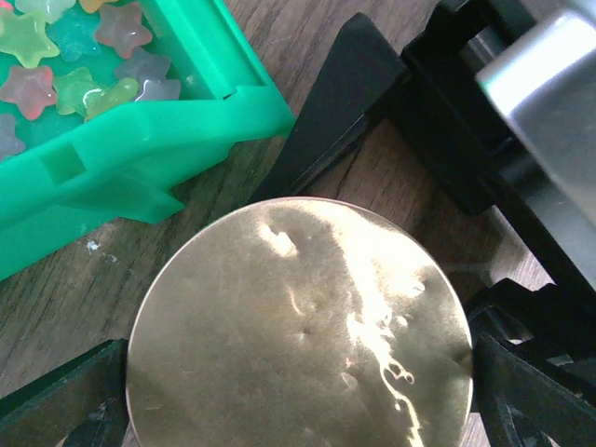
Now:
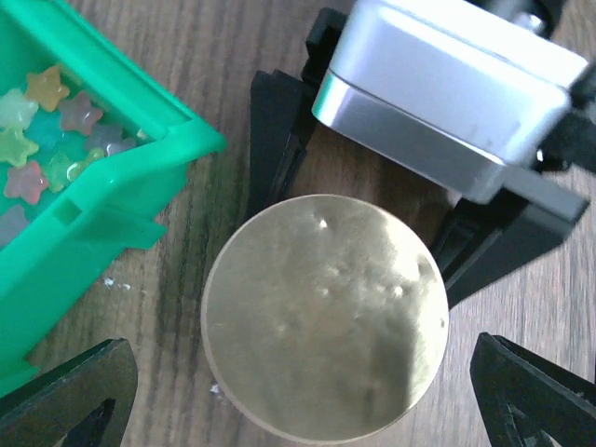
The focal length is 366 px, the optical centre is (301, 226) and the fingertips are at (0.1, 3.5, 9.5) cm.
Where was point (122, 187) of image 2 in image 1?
[153, 151]
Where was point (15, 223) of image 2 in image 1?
[1, 136]
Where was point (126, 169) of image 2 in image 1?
[168, 126]
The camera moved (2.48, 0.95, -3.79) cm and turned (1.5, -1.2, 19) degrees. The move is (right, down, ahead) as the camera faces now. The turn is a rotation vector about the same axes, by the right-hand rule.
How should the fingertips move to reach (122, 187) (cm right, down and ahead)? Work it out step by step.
Match in image 1: (153, 151)
Lens distortion: small
Without the rotation = (153, 151) rotated by (-1.5, 1.2, -19) degrees = (148, 212)
Shift in x = 148 - 122 = 26 px
Pixels from centre = 148 - 301 = -153 px
Depth = (focal length * move right - pixels from centre * move ahead) / shift = (366 * 2.48 - (-153) * (-3.79)) / 26 = (907.68 - 579.87) / 26 = 327.81 / 26 = 12.6 cm
Right of the camera = (x - centre x) * depth / focal length = (122 - 301) * 12.6 / 366 = -6.2 cm
Down from the camera = (y - centre y) * depth / focal length = (187 - 226) * 12.6 / 366 = -1.3 cm
From the fingertips = (right, down, depth) - fingertips = (-6.2, -1.3, 12.6) - (0.1, 3.5, 9.5) = (-6.3, -4.8, 3.1) cm
Between the fingers? no
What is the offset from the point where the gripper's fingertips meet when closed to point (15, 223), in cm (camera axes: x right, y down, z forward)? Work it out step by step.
Match in image 1: (1, 136)
Lens distortion: small
Without the rotation = (1, 136) rotated by (-1.5, 1.2, -19) degrees = (3, 246)
Shift in y = 246 - 223 = 23 px
Pixels from centre = 246 - 226 = 20 px
Depth = (focal length * move down - pixels from centre * move ahead) / shift = (366 * 0.95 - 20 * (-3.79)) / 23 = (347.7 - (-75.8)) / 23 = 423.5 / 23 = 18.4 cm
Right of the camera: about -14.6 cm
Down from the camera: about -0.1 cm
From the fingertips = (right, down, depth) - fingertips = (-14.6, -0.1, 18.4) - (0.1, 3.5, 9.5) = (-14.7, -3.6, 8.9) cm
Between the fingers? no
